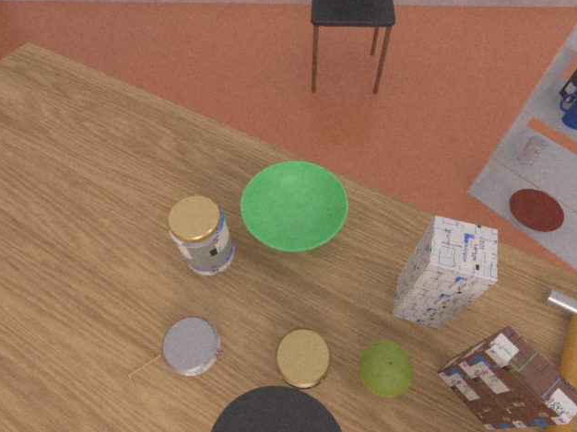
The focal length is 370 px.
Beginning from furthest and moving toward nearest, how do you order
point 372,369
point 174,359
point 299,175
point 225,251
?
point 299,175 > point 225,251 > point 174,359 > point 372,369

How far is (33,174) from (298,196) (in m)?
0.566

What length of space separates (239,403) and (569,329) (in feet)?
1.906

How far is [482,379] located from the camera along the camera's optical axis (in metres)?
0.455

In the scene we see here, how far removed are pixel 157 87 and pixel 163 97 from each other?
10.5 cm

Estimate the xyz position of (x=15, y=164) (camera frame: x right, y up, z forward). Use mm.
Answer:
(-593, 112, 805)

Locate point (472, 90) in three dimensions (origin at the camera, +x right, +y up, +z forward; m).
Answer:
(1.131, 0.771, 2.269)

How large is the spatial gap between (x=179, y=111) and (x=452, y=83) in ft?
6.594

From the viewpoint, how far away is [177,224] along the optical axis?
21.87 inches

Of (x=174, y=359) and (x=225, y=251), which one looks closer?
(x=174, y=359)

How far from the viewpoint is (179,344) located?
0.560 m

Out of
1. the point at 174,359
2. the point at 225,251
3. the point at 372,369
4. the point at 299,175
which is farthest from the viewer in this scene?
the point at 299,175

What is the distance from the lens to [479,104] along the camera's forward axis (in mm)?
2204

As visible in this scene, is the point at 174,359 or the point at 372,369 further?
the point at 174,359

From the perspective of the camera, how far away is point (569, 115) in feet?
4.362

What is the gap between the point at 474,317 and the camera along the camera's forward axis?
0.602 metres

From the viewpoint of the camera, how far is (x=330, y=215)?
2.273 feet

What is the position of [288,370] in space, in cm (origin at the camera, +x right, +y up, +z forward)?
(0.1, -22.5, 53.5)

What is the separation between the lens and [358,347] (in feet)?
1.912

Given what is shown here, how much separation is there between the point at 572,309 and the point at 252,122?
186.2 centimetres

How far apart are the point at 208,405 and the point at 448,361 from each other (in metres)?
0.368

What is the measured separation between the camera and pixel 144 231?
70.6cm

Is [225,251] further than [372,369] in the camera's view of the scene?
Yes
